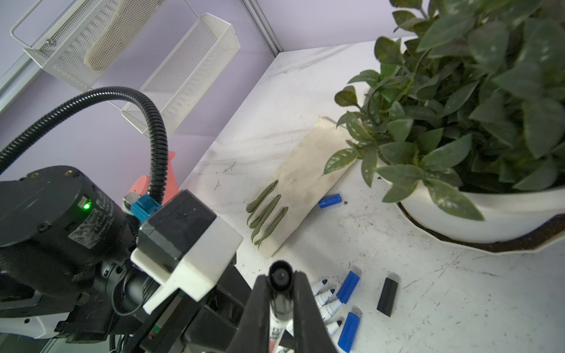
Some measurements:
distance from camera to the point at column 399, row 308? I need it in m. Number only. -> 0.212
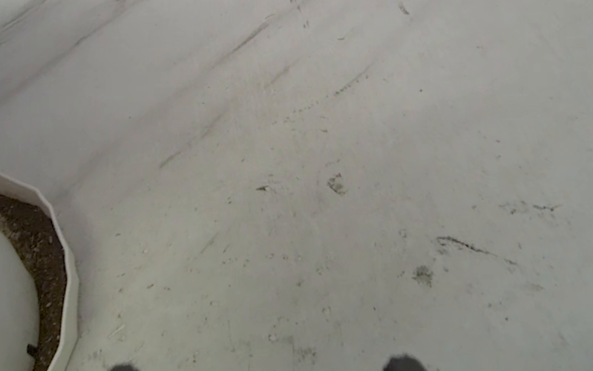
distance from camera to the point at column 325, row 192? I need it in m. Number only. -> 0.251
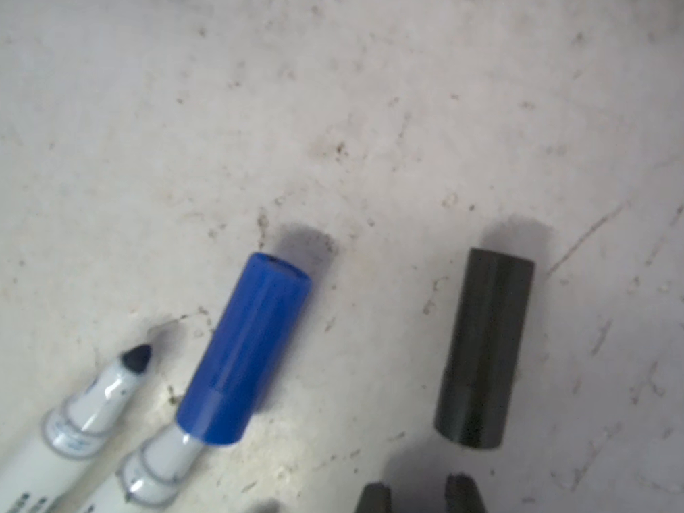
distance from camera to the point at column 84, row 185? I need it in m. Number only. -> 0.107
